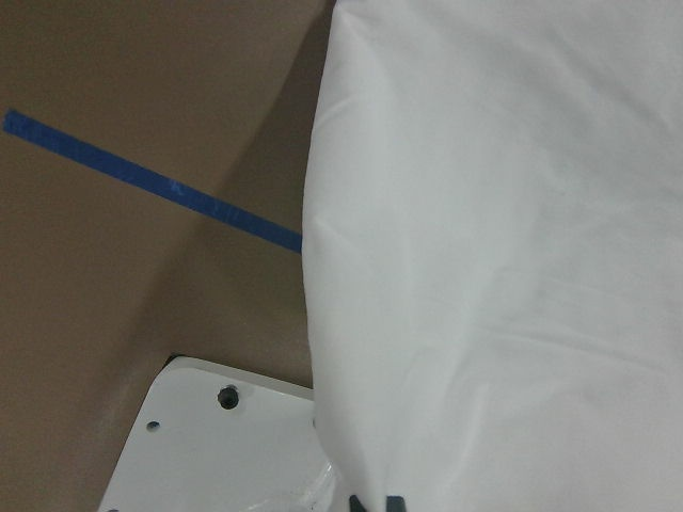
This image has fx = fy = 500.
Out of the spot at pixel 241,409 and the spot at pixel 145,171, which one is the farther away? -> spot at pixel 241,409
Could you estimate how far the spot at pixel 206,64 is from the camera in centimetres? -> 23.2
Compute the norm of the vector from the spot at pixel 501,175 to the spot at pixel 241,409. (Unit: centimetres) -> 19.2
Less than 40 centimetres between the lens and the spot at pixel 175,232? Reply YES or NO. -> YES
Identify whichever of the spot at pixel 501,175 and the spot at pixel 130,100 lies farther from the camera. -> spot at pixel 501,175
